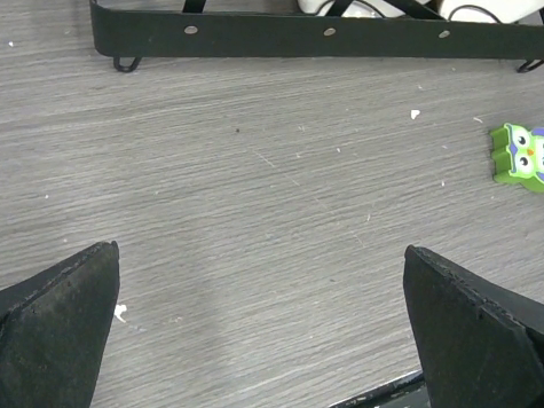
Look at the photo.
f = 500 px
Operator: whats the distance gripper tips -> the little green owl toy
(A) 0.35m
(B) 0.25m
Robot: A
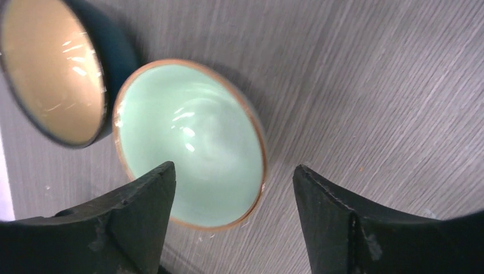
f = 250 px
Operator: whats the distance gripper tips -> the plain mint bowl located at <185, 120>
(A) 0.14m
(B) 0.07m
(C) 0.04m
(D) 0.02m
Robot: B
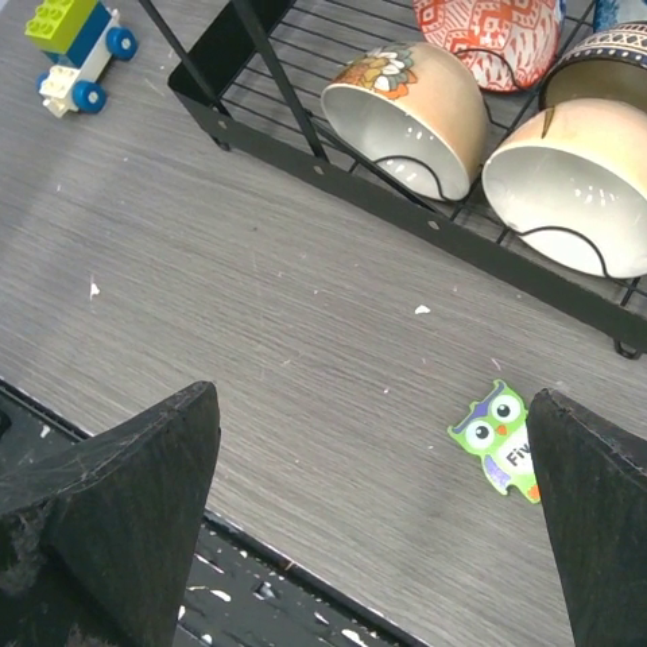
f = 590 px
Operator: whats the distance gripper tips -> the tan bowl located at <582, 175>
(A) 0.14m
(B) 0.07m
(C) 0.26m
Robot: C
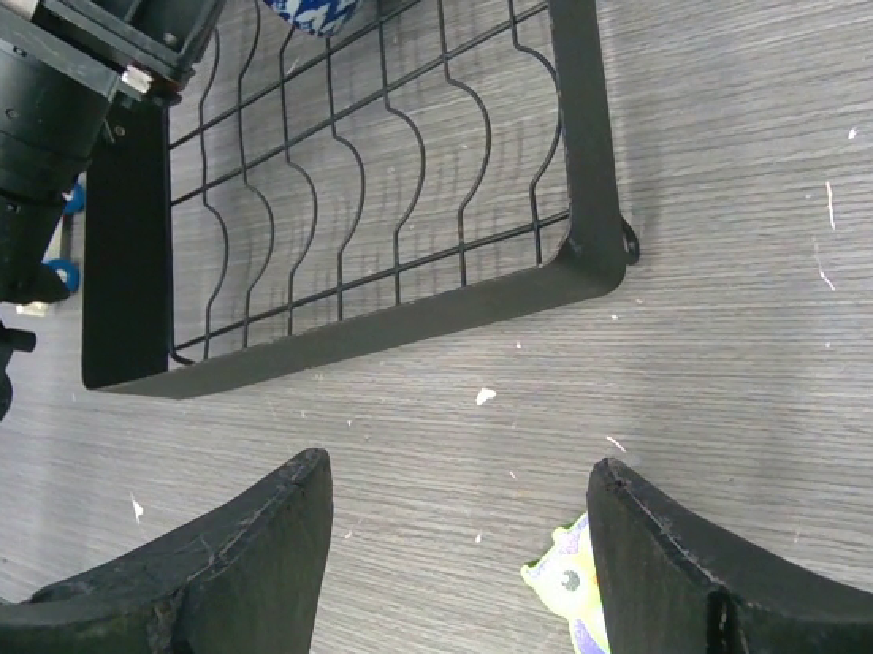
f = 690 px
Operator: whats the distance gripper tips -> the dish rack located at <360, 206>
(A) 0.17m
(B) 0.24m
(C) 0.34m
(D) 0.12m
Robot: B
